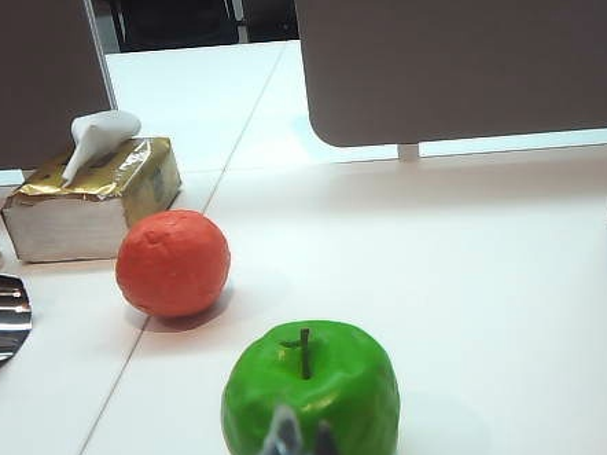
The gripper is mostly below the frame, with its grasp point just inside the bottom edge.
Q: Give me the side offset to the orange ball, measured from the fingertips. Report lengths in metres. A rough figure will do. Tell me briefly.
A: From here, 0.11 meters to the left.
Q: how far r the fingers from the green apple
Report lengths in metres. A rough figure will do. Answer in a sentence.
A: The fingertips are 0.17 meters from the green apple.
Q: Tell me the along-axis distance from the gripper's tips to the orange ball. Report lengths in metres. A rough figure will do. Tell me briefly.
A: 0.26 meters in the pointing direction.
